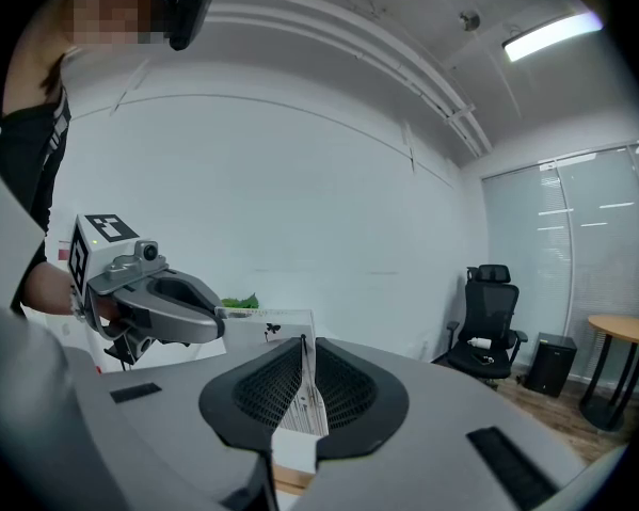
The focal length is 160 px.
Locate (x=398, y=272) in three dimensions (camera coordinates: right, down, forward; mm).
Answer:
(583, 124, 1131)

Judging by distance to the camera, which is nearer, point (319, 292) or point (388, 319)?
point (319, 292)

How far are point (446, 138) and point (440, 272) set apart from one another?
6.602 ft

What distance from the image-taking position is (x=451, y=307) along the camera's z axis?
1490 mm

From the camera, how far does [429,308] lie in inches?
51.08

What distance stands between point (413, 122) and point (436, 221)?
1166mm

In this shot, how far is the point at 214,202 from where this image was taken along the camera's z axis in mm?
699

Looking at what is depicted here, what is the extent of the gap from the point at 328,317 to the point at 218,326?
2.788ft

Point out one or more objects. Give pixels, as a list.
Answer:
- card [301,403]

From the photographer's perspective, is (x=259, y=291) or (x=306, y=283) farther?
(x=306, y=283)

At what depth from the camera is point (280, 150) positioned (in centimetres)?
82.9

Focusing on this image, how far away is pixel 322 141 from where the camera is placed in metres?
0.94

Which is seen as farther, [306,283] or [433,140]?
[433,140]

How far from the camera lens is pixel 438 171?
1478mm

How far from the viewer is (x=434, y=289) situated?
1329 mm

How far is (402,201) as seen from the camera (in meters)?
1.18

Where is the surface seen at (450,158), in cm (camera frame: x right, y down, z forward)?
(177.9, -131.3, 167.0)

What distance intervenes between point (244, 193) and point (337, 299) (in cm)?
77.5
